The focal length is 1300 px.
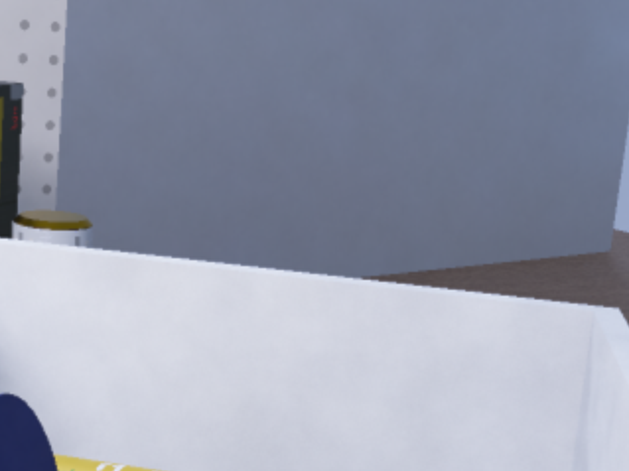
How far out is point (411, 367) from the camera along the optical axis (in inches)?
21.64

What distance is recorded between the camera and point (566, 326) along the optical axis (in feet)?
1.77

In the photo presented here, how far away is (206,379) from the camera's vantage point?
560 mm

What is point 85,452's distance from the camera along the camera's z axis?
0.57 meters

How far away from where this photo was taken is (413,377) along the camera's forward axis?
55.0 centimetres
